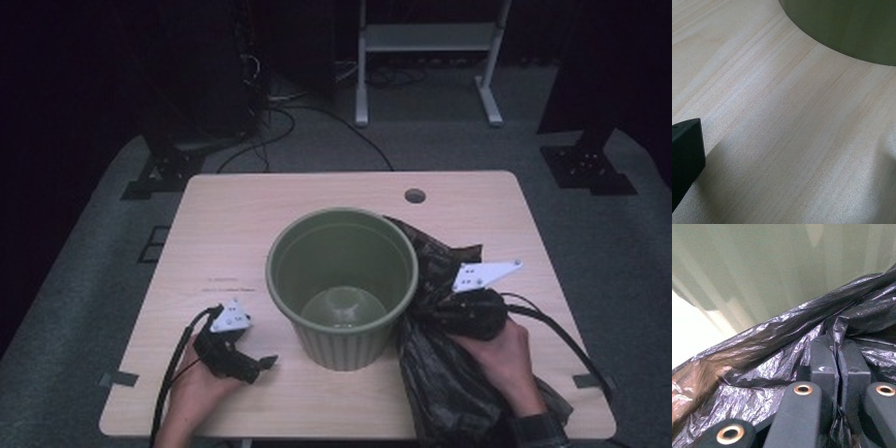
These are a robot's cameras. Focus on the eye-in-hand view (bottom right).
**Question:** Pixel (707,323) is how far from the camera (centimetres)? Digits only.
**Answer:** 28.2

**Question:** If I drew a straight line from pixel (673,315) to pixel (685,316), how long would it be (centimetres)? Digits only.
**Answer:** 1.9

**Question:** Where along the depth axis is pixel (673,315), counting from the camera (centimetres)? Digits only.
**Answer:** 30.4

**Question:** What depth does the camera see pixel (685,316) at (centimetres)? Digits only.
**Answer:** 29.9

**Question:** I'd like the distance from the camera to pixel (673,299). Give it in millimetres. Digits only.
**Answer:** 325

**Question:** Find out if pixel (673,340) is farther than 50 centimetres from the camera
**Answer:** No.

